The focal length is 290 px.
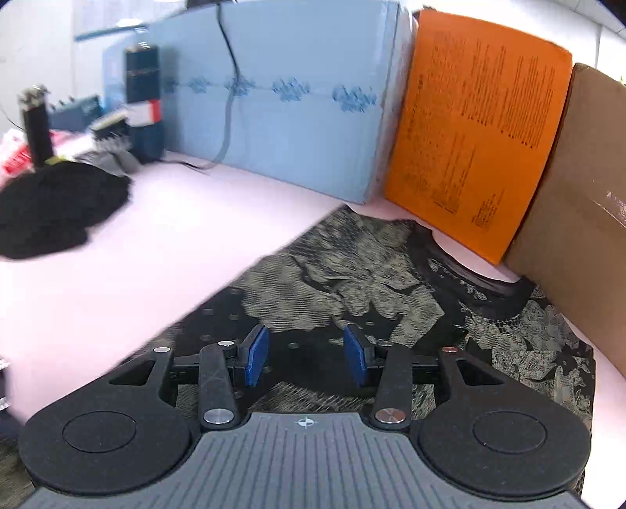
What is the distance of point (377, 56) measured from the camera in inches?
10.43

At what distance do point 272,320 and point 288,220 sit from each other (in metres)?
0.154

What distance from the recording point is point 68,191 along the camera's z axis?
29.5 cm

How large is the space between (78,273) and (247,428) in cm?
28.9

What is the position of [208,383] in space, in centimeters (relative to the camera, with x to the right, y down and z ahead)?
(-2.5, 3.0, 6.6)

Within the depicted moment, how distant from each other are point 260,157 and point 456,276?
12.56 inches

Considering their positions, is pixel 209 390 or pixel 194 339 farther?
pixel 194 339

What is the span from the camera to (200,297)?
0.237 meters

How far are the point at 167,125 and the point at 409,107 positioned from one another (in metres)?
0.431

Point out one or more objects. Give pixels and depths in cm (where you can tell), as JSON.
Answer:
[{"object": "dark bottle", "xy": [142, 105], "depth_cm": 39.0}, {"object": "pale pink worktop", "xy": [117, 282], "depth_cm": 23.6}, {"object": "brown cardboard box", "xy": [578, 203]}, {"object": "orange box", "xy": [477, 132], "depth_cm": 27.2}, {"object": "light blue box", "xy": [297, 118], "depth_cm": 35.7}, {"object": "grey cable", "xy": [228, 117]}]

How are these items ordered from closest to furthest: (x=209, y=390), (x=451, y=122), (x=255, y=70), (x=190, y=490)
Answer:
(x=190, y=490)
(x=209, y=390)
(x=451, y=122)
(x=255, y=70)

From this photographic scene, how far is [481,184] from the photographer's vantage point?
0.967 feet

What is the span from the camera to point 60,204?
0.915 ft

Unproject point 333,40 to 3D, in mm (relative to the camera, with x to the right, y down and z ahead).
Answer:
(32, -266, 274)

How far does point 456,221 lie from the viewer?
0.340m

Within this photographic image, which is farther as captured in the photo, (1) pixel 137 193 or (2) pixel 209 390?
(1) pixel 137 193

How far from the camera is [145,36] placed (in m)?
0.390

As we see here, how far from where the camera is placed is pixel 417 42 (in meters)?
0.271
